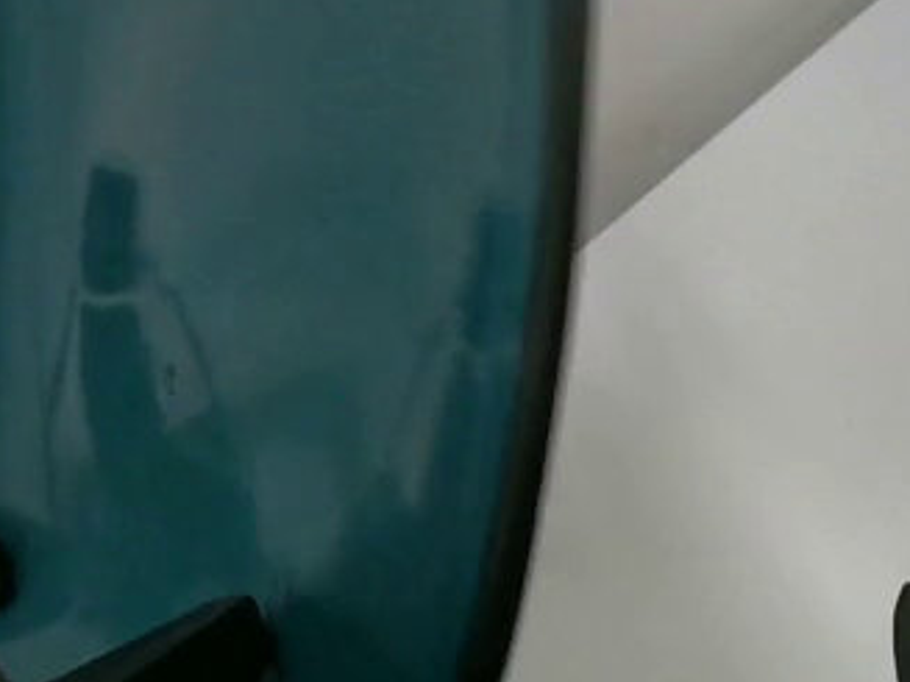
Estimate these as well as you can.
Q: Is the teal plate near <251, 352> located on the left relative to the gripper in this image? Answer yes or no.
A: Yes
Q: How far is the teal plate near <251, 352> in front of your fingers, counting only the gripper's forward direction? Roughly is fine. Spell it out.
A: Two centimetres
